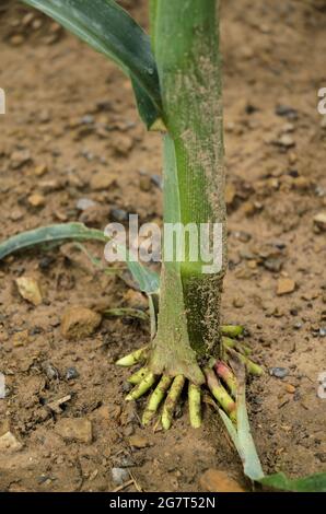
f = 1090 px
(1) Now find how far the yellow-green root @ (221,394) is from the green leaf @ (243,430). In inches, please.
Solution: 1.0 inches
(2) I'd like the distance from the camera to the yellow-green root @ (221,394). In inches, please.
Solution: 17.6 inches
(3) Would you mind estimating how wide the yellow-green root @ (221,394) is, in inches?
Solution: 0.2 inches
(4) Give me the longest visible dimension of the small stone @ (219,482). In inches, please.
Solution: 0.7 inches
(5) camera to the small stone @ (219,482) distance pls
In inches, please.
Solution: 16.7 inches
